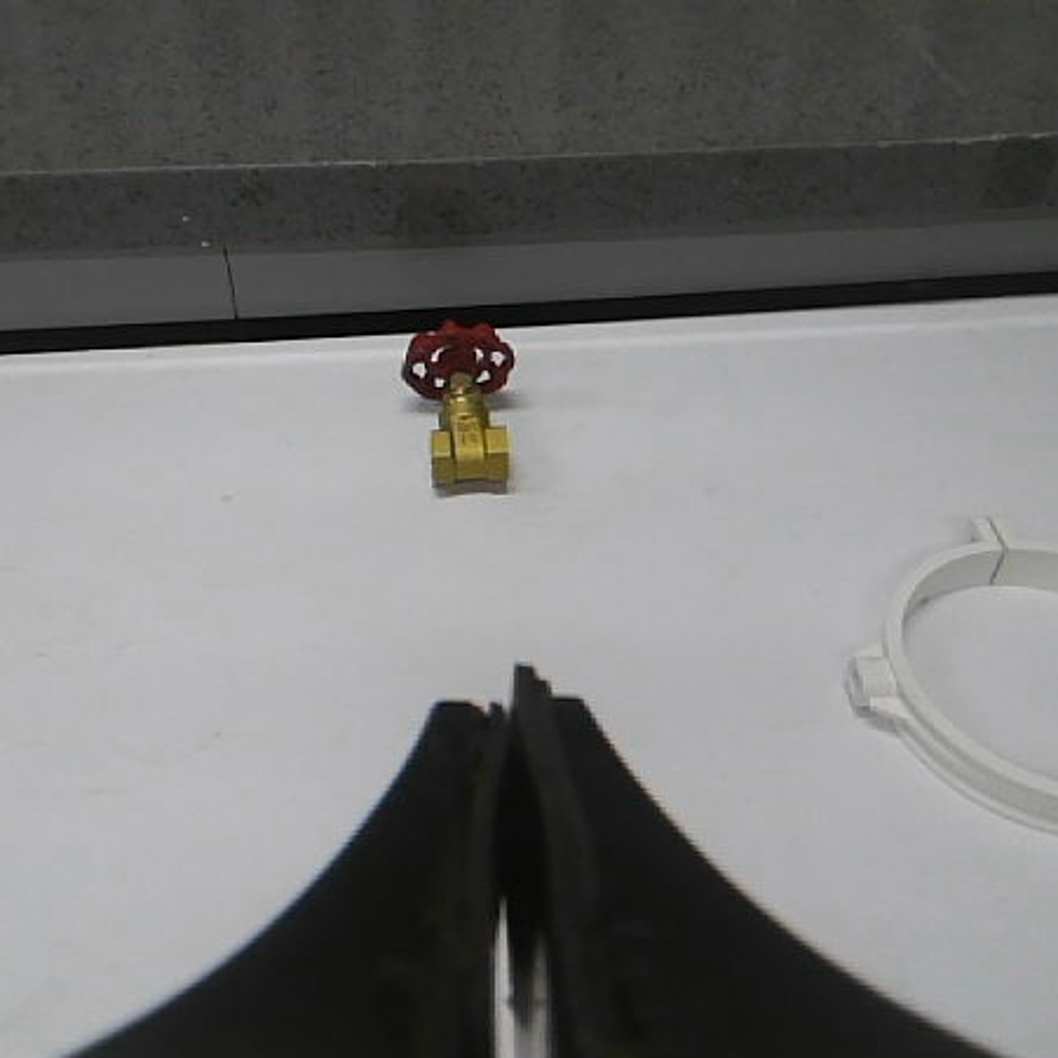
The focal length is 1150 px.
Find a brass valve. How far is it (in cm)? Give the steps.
Location: (458, 364)
Edges: (458, 324), (458, 482)
Size in pixels = 482 - 324 = 158 px
Physical size ≈ 7.4 cm
Distance = focal length · physical size / size in pixels = 1150 · 7.4 / 158 = 53.9 cm
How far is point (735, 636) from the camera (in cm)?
44.9
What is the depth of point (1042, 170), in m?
0.564
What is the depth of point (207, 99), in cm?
56.6
